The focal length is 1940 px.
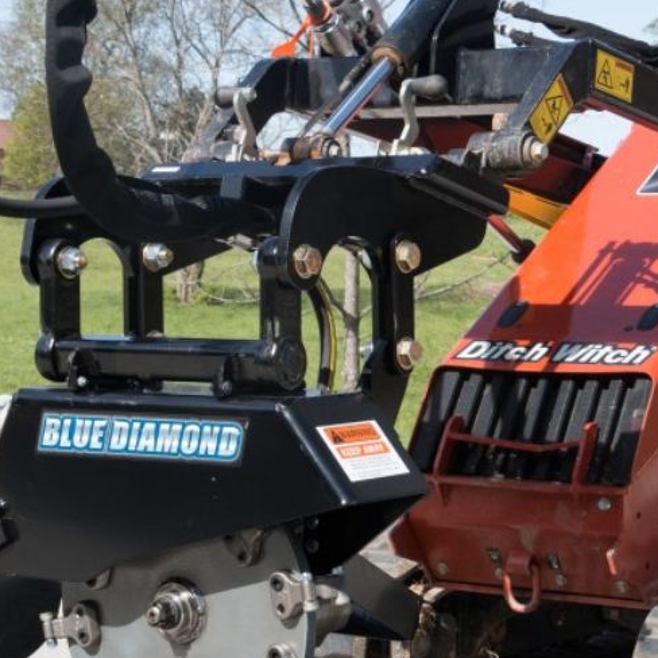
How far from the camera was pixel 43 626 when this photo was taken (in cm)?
640

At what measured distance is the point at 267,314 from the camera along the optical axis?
5735 mm

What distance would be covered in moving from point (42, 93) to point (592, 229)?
29468 mm

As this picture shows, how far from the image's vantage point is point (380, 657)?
7.75 m

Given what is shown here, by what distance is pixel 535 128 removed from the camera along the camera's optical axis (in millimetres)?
6267

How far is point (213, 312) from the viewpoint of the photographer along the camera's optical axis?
104ft

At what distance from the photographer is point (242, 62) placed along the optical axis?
22401 mm

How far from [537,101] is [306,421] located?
140 centimetres

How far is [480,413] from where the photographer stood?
305 inches

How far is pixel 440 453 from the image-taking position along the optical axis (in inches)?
301

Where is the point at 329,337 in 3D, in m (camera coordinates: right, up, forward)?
(0.00, -0.03, 6.16)

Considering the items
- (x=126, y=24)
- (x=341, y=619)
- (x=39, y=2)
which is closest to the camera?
(x=341, y=619)

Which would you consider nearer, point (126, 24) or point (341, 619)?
point (341, 619)

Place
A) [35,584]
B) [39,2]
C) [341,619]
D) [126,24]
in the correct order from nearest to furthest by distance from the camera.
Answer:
[341,619] < [35,584] < [126,24] < [39,2]

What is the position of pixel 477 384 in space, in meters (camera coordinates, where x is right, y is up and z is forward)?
(0.60, -0.23, 7.83)

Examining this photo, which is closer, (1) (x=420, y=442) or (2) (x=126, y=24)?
(1) (x=420, y=442)

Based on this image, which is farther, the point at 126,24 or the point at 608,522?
the point at 126,24

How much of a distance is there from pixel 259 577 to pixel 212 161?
152cm

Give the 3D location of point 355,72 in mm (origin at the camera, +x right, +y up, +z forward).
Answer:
(91, 883, 6682)

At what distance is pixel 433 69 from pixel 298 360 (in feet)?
4.30

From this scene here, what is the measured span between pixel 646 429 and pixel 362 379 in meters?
1.53

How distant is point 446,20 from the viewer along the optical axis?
6534 millimetres

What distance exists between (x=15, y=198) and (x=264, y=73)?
53.7 inches
